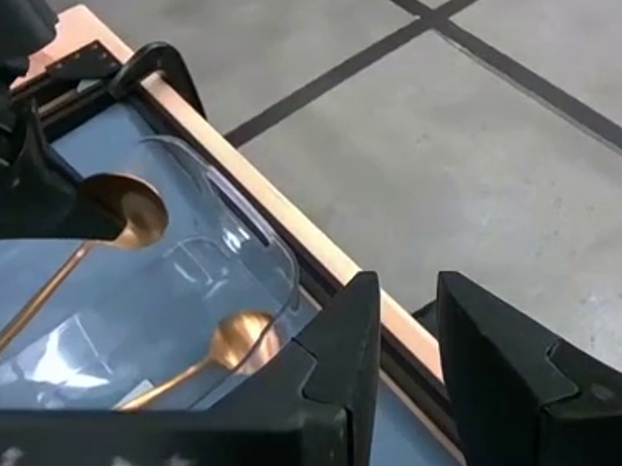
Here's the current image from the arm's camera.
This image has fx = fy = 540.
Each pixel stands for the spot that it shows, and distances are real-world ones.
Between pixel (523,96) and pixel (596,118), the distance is 0.22 meters.
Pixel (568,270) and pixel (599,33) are 0.92 meters apart.
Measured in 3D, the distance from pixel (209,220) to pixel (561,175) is 1.23 meters.
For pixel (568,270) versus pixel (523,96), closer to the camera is pixel (568,270).
